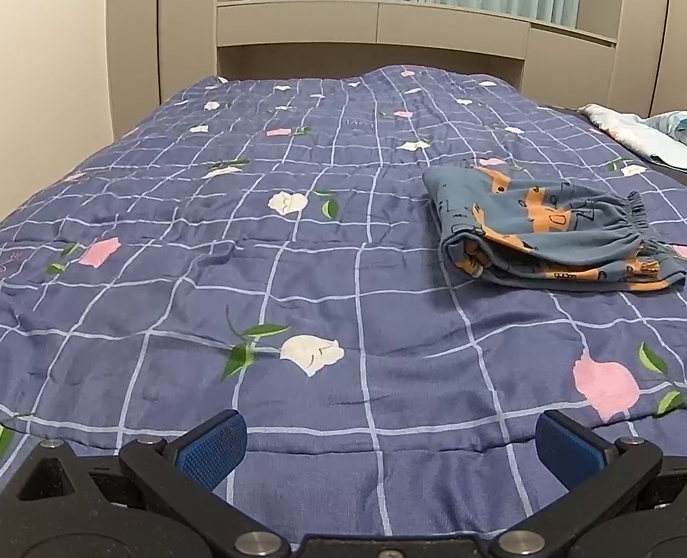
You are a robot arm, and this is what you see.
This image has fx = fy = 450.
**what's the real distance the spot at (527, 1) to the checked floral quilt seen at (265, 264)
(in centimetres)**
249 cm.

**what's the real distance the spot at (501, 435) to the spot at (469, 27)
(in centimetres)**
200 cm.

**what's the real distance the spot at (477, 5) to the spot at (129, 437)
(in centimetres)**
255 cm.

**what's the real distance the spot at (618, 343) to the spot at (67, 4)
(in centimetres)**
209 cm.

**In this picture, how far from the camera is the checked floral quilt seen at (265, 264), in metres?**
0.37 m.

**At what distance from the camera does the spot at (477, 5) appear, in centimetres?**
204 cm.

